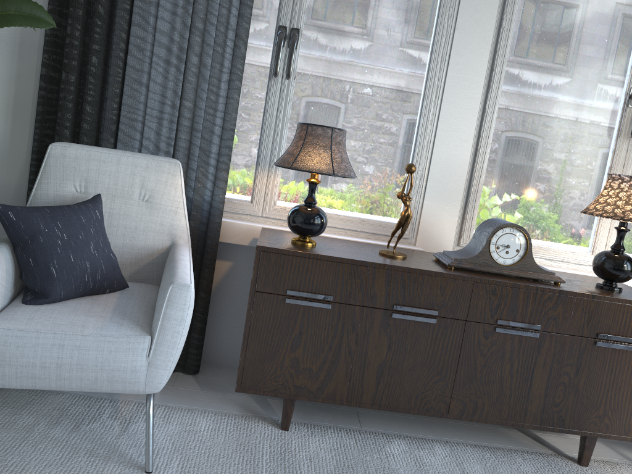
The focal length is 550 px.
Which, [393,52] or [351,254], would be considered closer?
[351,254]

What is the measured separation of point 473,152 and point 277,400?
4.02 ft

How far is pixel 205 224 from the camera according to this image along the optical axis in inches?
80.9

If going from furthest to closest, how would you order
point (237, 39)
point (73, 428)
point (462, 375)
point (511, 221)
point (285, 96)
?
point (511, 221)
point (285, 96)
point (237, 39)
point (462, 375)
point (73, 428)

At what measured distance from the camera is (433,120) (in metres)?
2.17

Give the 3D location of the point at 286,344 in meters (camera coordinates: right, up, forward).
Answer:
(-0.09, -0.41, 1.73)

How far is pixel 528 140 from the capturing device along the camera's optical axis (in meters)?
2.22

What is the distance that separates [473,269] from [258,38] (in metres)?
1.18

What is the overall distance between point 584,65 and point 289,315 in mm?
1548

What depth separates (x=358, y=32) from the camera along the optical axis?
2.13 meters

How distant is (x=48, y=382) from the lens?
4.56ft

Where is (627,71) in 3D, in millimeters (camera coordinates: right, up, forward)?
(1253, 579, 2201)

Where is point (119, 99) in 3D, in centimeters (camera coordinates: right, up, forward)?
(-71, 42, 198)

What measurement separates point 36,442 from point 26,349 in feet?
1.15

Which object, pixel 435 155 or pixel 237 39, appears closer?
pixel 237 39

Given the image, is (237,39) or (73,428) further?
(237,39)

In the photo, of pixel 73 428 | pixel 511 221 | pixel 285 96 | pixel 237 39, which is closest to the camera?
pixel 73 428

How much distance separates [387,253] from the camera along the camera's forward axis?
1.85m

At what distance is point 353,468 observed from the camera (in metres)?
1.65

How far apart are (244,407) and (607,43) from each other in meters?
1.98

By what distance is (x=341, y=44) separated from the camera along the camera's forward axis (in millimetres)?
2128

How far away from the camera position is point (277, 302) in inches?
67.5

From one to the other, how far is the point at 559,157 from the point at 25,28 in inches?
84.1
